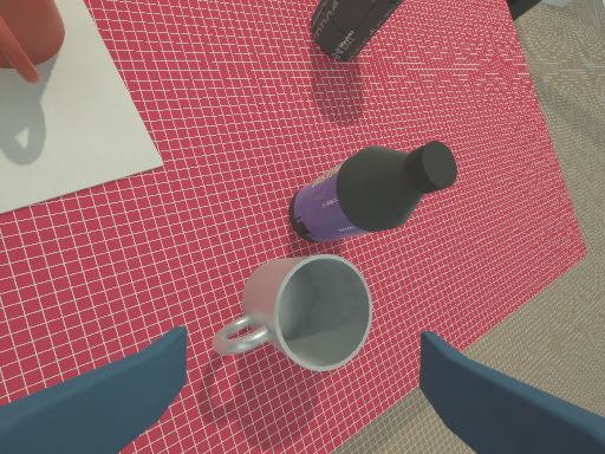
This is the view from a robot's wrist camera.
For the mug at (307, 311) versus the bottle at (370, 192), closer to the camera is the bottle.
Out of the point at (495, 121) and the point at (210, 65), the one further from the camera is the point at (495, 121).
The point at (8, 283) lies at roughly 19.7 centimeters from the camera.
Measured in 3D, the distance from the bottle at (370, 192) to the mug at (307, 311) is 15.4 centimeters.
